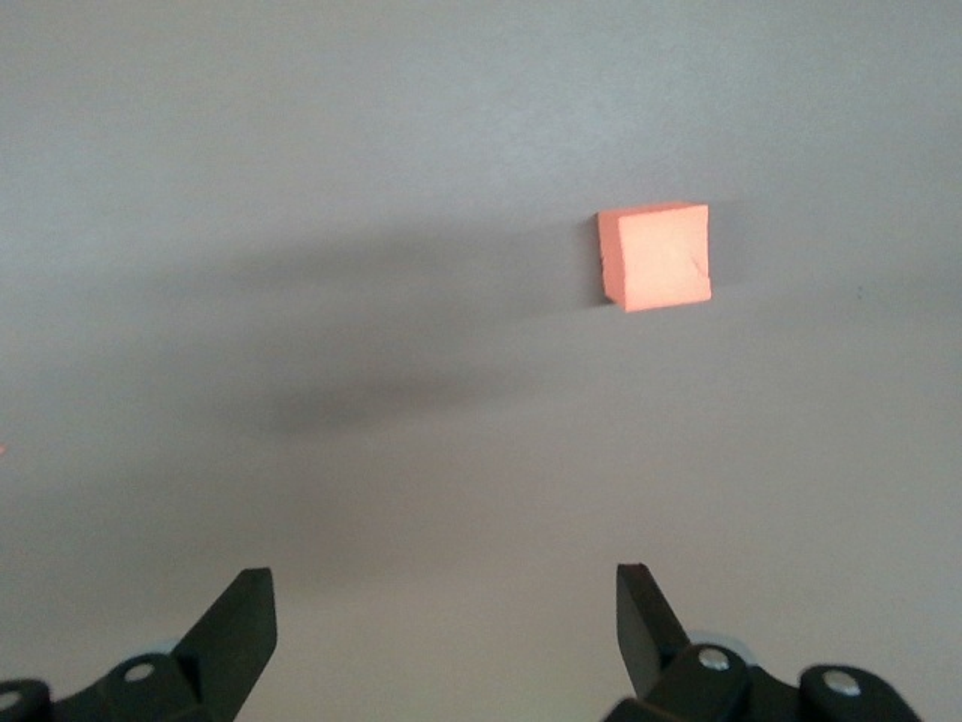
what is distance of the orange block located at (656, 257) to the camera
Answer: 38.7 centimeters.
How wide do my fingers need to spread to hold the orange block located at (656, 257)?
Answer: 7.5 centimeters.
